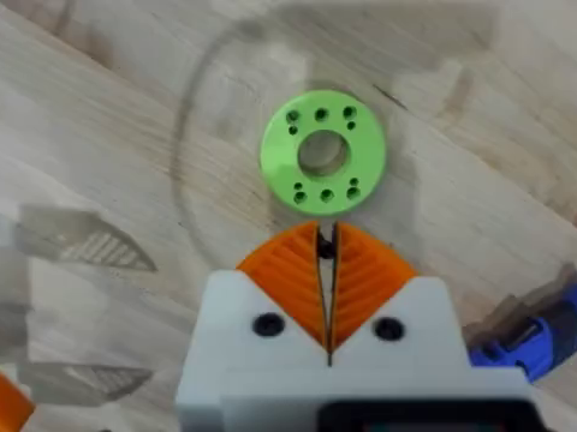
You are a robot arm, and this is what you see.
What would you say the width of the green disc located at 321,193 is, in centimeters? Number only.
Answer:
8.7
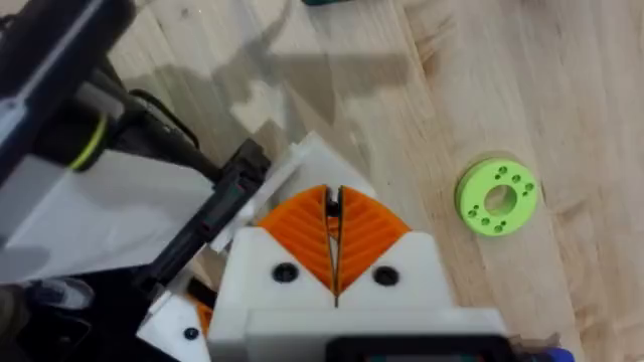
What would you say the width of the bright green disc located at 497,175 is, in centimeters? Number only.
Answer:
8.9
